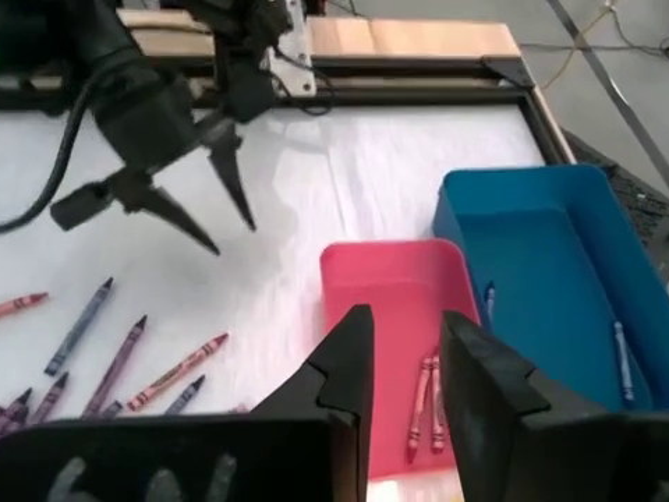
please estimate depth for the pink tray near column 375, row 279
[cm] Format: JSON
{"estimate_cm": 43.7}
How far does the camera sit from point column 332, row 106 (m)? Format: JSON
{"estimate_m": 0.554}
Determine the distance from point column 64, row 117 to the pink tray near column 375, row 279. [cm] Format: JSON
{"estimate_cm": 37.9}
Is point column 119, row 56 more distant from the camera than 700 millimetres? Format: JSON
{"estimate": false}
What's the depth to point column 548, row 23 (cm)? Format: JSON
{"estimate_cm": 224.1}
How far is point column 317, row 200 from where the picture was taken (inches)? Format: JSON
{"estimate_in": 19.3}
